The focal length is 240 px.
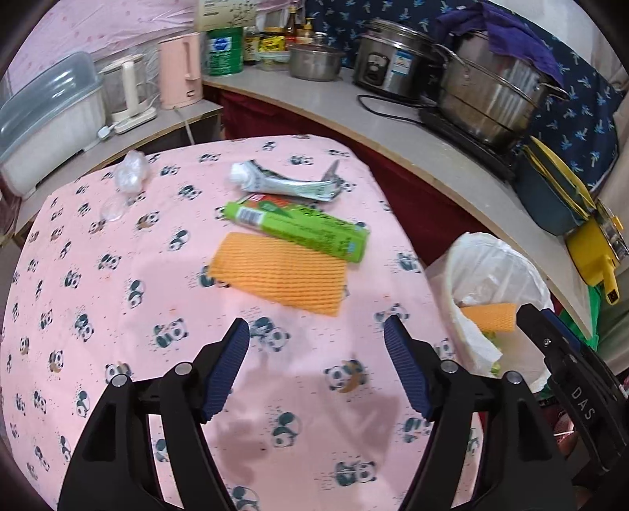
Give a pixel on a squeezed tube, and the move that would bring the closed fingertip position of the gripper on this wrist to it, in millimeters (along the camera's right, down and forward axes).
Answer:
(283,182), offset (-36, -118, 138)

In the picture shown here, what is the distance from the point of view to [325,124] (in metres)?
0.442

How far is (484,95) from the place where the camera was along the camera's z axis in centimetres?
34.3

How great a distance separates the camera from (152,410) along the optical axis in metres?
0.058

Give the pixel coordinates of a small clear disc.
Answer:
(114, 208)

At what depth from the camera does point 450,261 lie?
0.866ft

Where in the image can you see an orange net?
[279, 275]

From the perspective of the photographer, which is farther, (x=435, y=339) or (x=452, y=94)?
(x=452, y=94)

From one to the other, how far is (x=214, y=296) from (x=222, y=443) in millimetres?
140

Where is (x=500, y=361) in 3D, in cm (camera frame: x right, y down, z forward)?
(33.8, 19.5, 31.3)

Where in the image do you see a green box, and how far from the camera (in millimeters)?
[298, 228], 252 millimeters

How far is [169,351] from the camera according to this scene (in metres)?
0.181

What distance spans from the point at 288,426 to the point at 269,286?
0.128 meters

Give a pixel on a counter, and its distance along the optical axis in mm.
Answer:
(117, 283), 207 mm

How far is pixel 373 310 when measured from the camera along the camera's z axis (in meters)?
0.233

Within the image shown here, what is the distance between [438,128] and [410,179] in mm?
213

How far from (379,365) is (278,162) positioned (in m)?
0.316

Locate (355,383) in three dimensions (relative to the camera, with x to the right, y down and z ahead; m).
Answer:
(0.036, 0.112, 0.189)

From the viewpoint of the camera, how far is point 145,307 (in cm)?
20.1

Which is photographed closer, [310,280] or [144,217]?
[310,280]

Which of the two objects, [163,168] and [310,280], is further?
[163,168]

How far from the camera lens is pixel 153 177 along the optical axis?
318mm
